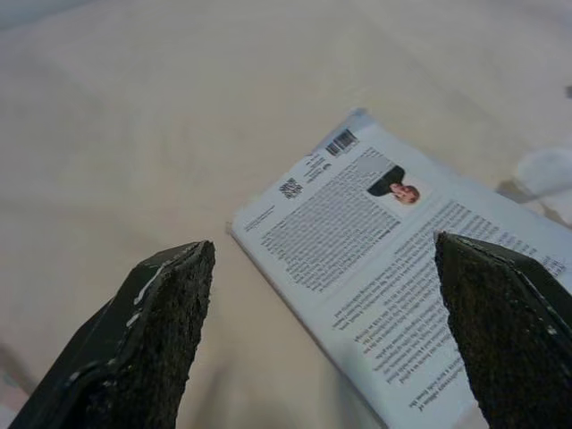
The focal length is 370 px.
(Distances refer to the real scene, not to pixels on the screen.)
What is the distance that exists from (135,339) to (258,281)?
0.660 feet

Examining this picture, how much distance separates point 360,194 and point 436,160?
0.225 feet

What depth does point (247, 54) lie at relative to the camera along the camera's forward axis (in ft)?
1.42

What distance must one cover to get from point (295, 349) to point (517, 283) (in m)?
0.18

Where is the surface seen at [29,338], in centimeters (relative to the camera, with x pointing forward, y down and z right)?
(27.5, 9.1, -19.7)

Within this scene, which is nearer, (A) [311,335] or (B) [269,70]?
(A) [311,335]

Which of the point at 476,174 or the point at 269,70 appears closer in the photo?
the point at 476,174

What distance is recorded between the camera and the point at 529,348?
64 millimetres

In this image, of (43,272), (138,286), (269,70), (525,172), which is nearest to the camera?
(138,286)

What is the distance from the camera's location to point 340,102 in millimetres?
344

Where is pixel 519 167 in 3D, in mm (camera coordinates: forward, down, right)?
(256, -36, 164)

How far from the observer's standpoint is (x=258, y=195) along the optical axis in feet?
1.00

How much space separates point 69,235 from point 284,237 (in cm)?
20.5

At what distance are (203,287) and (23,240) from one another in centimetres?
32.4

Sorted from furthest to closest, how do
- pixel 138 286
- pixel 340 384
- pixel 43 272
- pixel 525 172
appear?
pixel 43 272
pixel 525 172
pixel 340 384
pixel 138 286

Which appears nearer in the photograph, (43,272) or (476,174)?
(476,174)

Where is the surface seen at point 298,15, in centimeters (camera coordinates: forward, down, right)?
(45.6, -25.6, 1.2)

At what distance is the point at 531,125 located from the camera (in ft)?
0.90

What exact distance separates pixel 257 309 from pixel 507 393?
0.19 m

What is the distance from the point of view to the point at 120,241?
1.021 feet

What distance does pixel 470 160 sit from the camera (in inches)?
10.69

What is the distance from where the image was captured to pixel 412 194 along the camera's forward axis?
0.25 meters

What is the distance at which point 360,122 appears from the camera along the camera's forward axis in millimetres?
290
